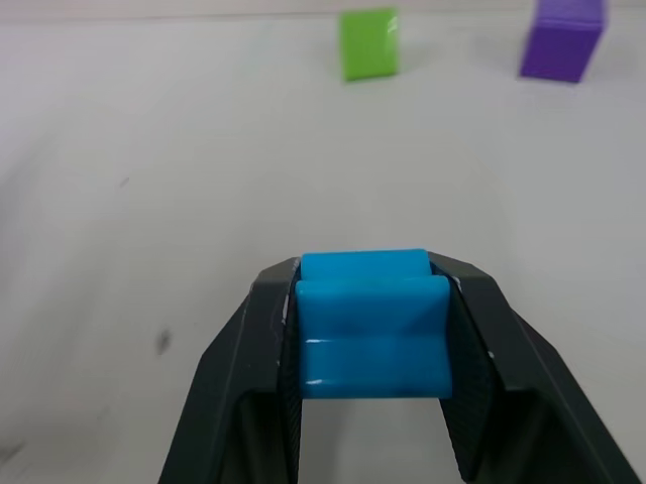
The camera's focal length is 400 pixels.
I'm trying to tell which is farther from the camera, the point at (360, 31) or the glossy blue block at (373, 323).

The point at (360, 31)

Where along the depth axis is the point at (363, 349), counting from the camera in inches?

2.9 in

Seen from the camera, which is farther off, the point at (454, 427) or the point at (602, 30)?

The point at (602, 30)

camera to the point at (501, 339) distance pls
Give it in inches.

2.4 in

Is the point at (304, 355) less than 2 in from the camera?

Nope

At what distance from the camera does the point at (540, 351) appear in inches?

2.4 in

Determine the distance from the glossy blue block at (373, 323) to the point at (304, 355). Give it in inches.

0.6 in

